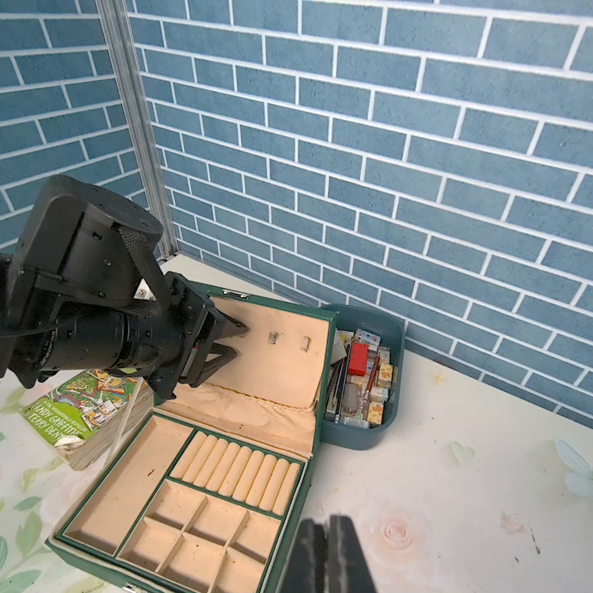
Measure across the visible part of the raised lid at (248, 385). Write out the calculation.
Actual size ≈ 18.3 cm
Edges: (234, 434), (275, 300)
Size in the image = sqrt((275 - 234)^2 + (434 - 300)^2) = 140 px
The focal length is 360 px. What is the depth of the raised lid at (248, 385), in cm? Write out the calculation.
Distance from the camera = focal length * actual size / size in the image = 360 * 18.3 / 140 = 47.1 cm
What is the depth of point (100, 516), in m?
0.384
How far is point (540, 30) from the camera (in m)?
0.383
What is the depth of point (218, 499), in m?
0.406
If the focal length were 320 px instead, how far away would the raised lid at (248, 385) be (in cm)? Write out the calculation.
Distance from the camera = focal length * actual size / size in the image = 320 * 18.3 / 140 = 41.8 cm
